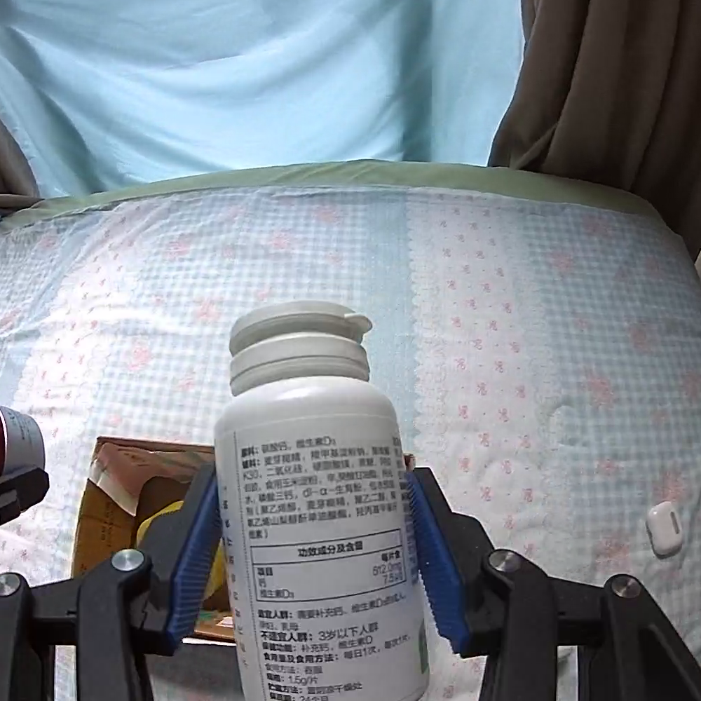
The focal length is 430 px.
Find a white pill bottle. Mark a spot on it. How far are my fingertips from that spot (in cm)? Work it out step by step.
Where the fingertips would meet: at (317, 487), depth: about 12.9 cm
White pill bottle: at (320, 521), depth: about 8.6 cm
Forward = object depth - fingertip depth = 8.6 - 12.9 = -4.3 cm
Right of the fingertips: about 0.0 cm
Down from the fingertips: about -0.5 cm
Distance = sqrt(forward^2 + right^2 + down^2) = sqrt((-4.3)^2 + 0.0^2 + (-0.5)^2) = 4.3 cm
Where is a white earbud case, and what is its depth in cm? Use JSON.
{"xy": [666, 528], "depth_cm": 33.0}
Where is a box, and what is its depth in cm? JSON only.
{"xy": [109, 493], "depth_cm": 40.4}
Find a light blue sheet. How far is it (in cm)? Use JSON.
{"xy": [242, 44], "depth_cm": 69.7}
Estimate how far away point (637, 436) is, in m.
0.41
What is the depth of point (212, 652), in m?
0.37
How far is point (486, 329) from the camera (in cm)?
51.3
